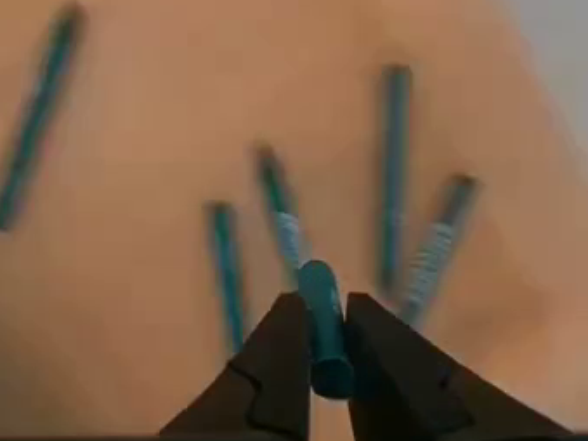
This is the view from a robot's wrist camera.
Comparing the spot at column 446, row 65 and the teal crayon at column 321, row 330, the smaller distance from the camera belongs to the teal crayon at column 321, row 330.
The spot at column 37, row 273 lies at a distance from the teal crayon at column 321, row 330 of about 157 mm.
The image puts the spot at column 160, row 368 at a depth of 223 mm.
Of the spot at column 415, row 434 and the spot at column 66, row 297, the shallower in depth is the spot at column 415, row 434.
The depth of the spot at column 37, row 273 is 215 mm.
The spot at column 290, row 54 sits 206 mm from the camera.
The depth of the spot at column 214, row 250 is 217 mm.
